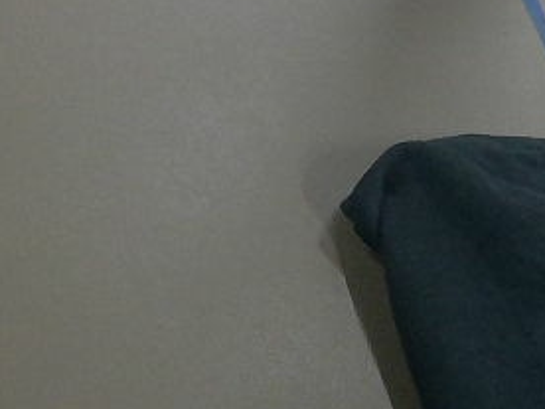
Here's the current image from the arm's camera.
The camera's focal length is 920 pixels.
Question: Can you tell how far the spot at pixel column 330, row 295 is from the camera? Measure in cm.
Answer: Roughly 33.6 cm from the viewpoint.

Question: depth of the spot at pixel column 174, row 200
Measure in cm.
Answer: Somewhere near 33.6 cm.

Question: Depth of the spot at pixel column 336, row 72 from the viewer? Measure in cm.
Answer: I'd say 40.6 cm.

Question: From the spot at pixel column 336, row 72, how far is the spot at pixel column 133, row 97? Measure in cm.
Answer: It comes to 9.7 cm.

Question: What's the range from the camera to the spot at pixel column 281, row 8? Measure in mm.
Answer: It's about 418 mm away.

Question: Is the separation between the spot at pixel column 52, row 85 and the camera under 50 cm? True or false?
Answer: True

